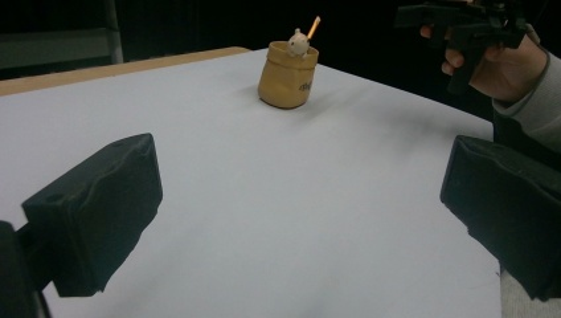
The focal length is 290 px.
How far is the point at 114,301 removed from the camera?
0.160 meters

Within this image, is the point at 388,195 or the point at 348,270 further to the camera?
the point at 388,195

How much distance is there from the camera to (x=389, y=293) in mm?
192

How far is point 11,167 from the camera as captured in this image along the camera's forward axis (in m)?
0.231

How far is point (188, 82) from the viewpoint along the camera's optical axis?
0.442 m

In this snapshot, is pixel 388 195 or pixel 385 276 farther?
pixel 388 195

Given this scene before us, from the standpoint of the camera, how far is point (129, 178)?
66mm

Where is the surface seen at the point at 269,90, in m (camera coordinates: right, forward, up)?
(-0.016, 0.409, 0.097)

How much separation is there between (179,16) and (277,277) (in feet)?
9.277

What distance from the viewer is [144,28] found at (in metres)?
2.333

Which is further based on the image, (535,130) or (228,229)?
(535,130)

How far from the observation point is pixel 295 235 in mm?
223

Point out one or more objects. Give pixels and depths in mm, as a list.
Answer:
- pot [286,76]: 394 mm

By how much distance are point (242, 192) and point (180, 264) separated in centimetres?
8.4

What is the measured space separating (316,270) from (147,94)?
32.2cm

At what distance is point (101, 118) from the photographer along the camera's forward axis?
0.316 meters

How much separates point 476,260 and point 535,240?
21.0 cm

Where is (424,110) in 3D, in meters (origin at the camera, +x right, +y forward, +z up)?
(0.258, 0.514, 0.087)
